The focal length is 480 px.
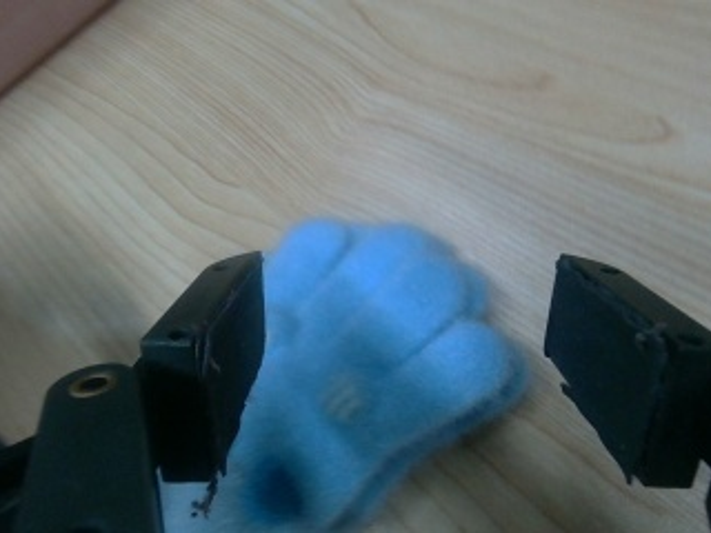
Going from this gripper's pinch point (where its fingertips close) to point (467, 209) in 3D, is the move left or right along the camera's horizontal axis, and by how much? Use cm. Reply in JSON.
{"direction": "right", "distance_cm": 2.5}

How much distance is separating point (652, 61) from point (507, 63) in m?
0.045

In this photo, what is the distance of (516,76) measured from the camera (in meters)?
0.167

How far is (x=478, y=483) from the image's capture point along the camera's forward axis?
4.55 inches

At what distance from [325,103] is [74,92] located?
0.442 feet

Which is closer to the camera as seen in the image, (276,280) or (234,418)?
(234,418)

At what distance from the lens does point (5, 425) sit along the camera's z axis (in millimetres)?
158

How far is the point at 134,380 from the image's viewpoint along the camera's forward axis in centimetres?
6.6

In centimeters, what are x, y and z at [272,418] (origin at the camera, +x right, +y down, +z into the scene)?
(-1.7, 3.2, 10.1)

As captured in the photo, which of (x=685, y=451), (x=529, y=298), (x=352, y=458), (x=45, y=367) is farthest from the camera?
(x=45, y=367)

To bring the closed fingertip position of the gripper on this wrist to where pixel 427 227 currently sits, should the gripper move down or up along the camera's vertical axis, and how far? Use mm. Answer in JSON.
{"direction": "up", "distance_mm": 21}

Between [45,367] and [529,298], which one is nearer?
[529,298]

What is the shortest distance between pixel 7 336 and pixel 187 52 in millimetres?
142

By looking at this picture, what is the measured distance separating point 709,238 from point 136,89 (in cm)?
22.7

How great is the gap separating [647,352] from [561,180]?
0.287ft

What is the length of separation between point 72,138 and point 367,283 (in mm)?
170

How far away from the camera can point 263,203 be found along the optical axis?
0.171 m

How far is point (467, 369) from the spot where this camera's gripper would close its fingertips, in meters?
0.023

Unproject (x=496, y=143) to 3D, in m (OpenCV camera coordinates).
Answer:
(0.046, -0.040, 0.157)

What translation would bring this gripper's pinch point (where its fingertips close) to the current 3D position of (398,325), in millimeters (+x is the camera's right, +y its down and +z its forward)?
(1, 6, 9)

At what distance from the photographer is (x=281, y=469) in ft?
0.357

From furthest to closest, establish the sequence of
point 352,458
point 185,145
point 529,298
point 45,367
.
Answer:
point 185,145, point 45,367, point 529,298, point 352,458

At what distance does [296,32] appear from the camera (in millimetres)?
208

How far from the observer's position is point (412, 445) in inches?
4.27

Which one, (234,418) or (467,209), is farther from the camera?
(467,209)

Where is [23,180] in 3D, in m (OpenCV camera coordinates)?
(-0.146, -0.038, 0.212)

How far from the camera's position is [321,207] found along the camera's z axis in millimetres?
164
